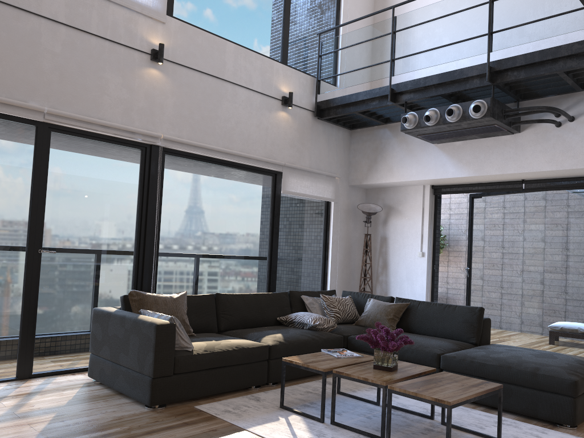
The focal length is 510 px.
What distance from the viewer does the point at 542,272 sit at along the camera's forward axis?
5893 millimetres

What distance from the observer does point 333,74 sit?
6134mm

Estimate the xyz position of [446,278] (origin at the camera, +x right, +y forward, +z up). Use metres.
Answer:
(2.93, 9.56, -0.98)

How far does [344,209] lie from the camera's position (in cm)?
674

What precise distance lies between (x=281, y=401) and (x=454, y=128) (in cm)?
327

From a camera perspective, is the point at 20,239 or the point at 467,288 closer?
the point at 20,239

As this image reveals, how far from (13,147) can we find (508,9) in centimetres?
445

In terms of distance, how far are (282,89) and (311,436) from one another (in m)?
4.06

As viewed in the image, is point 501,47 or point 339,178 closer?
point 501,47

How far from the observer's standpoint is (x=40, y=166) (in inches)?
160

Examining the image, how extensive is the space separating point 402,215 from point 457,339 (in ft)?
7.41

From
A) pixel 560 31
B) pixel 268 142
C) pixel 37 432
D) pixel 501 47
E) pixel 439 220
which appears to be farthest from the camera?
pixel 439 220

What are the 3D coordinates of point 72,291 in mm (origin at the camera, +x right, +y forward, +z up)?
(-1854, 4275, -544)

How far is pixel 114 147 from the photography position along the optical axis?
4536mm

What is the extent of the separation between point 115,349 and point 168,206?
163cm

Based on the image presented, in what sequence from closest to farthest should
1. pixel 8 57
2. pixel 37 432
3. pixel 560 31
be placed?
pixel 37 432, pixel 8 57, pixel 560 31

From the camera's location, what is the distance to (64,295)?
422 cm

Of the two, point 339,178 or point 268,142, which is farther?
point 339,178

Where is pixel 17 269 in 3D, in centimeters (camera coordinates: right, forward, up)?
(-215, 395, -33)

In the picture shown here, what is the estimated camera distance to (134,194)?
467cm

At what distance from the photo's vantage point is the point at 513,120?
5.12m

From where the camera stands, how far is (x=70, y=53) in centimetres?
418

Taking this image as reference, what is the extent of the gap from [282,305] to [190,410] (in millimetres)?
1918
